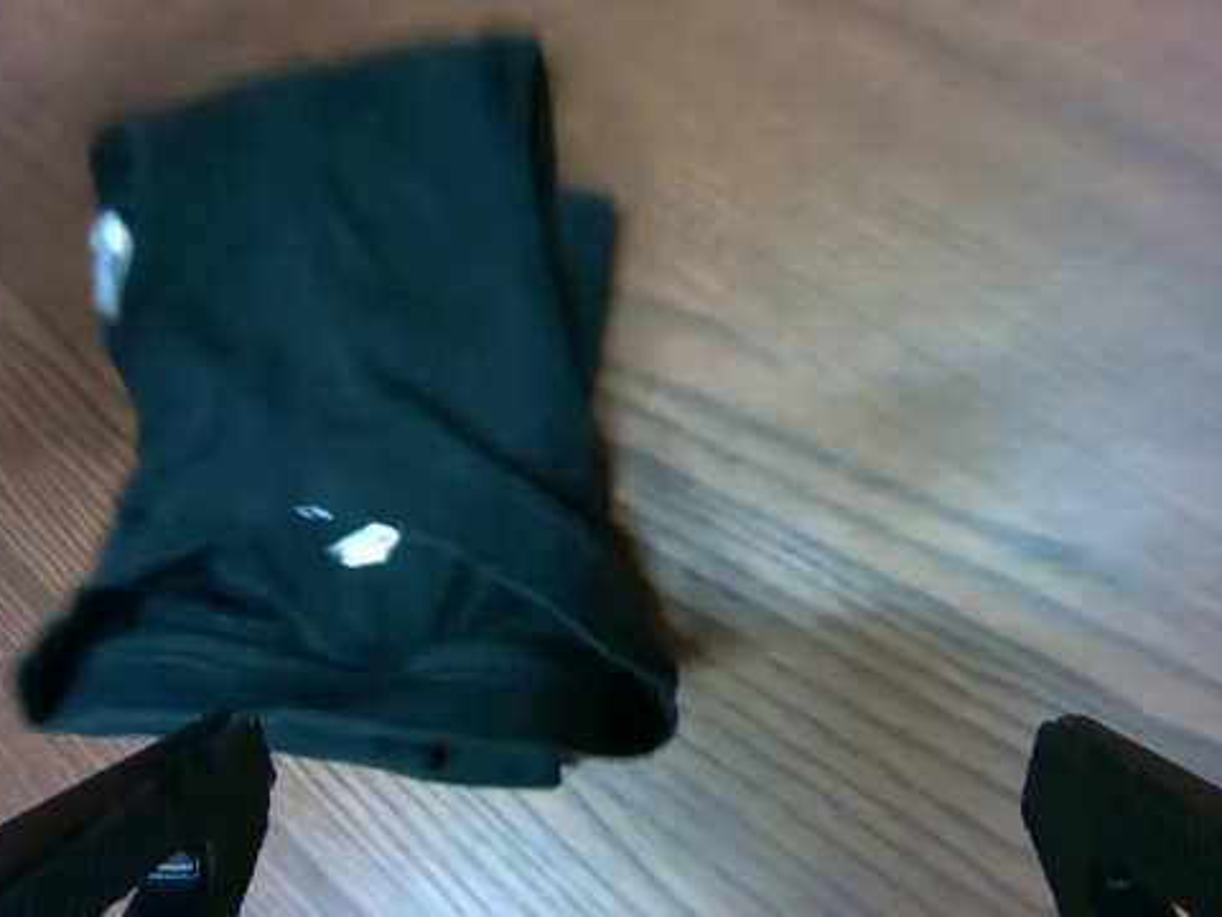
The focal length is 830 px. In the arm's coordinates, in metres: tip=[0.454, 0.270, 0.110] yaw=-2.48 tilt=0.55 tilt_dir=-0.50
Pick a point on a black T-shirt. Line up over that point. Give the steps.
Black T-shirt: at (362, 584)
Spot straight below the gripper: (759, 627)
Offset right in the image: about -0.096 m
Offset up in the image: about 0.010 m
Image right, in the arm's axes = (cos(yaw), sin(yaw)) = (cos(-2.48), sin(-2.48)) = (-0.789, -0.614)
Image up, in the arm's axes = (-sin(yaw), cos(yaw)) = (0.614, -0.789)
Move = offset right * image right + offset up * image up = -0.096 * (-0.789, -0.614) + 0.010 * (0.614, -0.789) = (0.082, 0.051) m
Target = tip + move = (0.454, 0.270) + (0.082, 0.051) = (0.536, 0.321) m
Length of the move = sqrt(0.082^2 + 0.051^2) = 0.097 m
Lined up before moving (within 0.02 m)? 0.097 >= 0.02, so no
